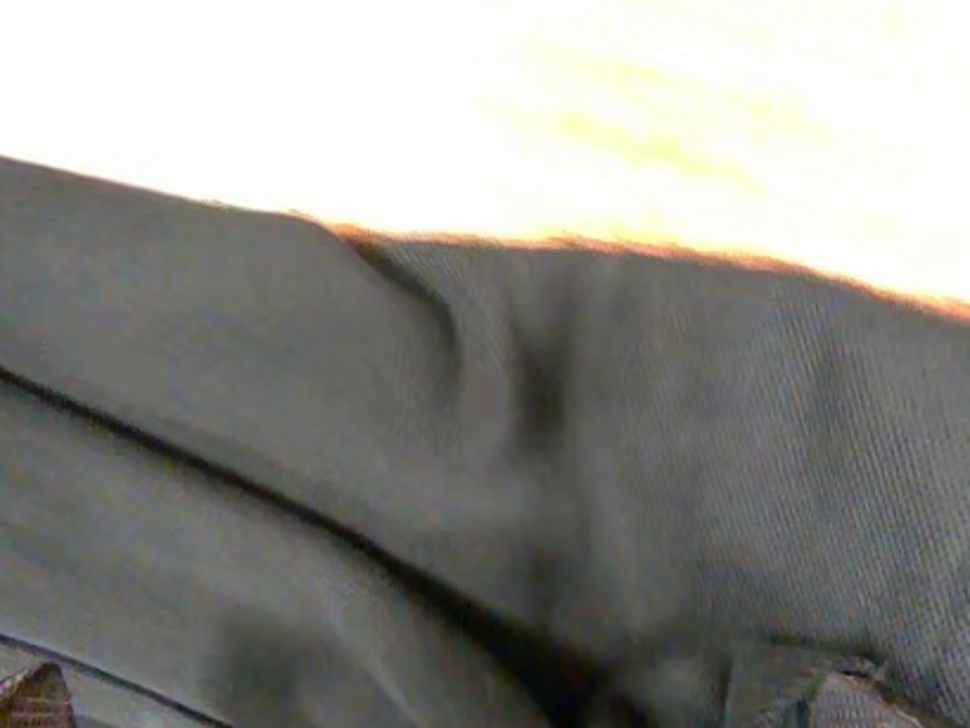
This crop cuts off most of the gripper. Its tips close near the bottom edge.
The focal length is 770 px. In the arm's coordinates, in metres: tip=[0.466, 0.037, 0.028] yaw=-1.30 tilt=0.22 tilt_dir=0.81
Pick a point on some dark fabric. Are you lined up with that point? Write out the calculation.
Dark fabric: at (401, 499)
Going straight down, the gripper lands at: (483, 588)
Offset right in the picture ≈ -0.013 m
Offset up in the picture ≈ 0.015 m
Picture right, in the arm's axes = (cos(yaw), sin(yaw)) = (cos(-1.30), sin(-1.30)) = (0.267, -0.964)
Picture up, in the arm's axes = (-sin(yaw), cos(yaw)) = (0.964, 0.267)
Move = offset right × picture right + offset up × picture up = -0.013 × (0.267, -0.964) + 0.015 × (0.964, 0.267) = (0.011, 0.017) m
New position = tip + move = (0.466, 0.037) + (0.011, 0.017) = (0.477, 0.054) m
Distance to move = √(0.011² + 0.017²) = 0.02025 m
Lined up (within 0.02 m)? 0.02025 ≥ 0.02, so no
